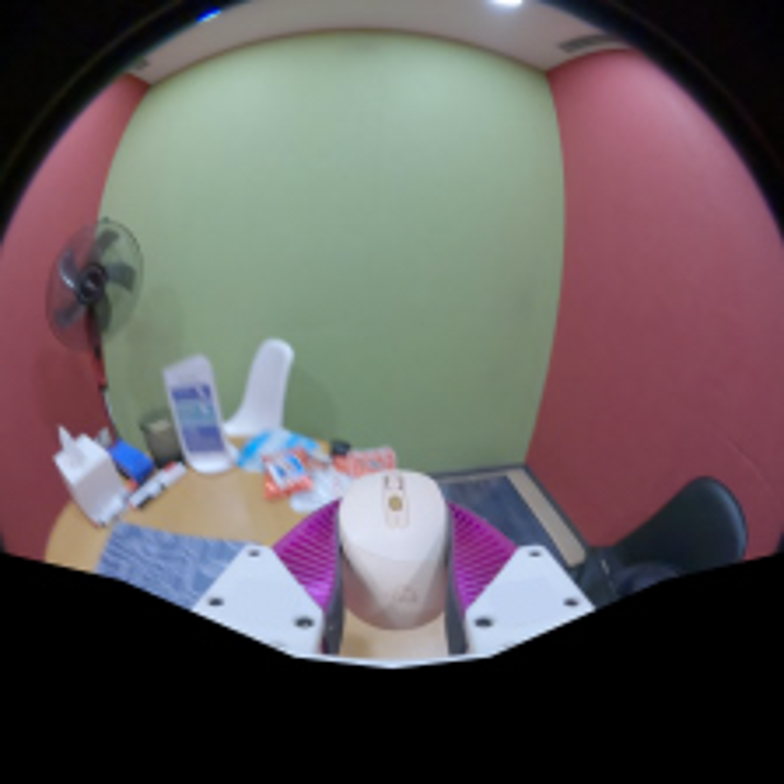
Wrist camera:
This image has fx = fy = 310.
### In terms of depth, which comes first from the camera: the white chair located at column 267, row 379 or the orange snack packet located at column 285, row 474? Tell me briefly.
the orange snack packet

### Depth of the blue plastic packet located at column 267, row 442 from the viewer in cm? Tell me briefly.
Maybe 59.9cm.

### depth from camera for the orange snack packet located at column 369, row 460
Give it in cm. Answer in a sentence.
The camera is 55.3cm from the orange snack packet located at column 369, row 460.

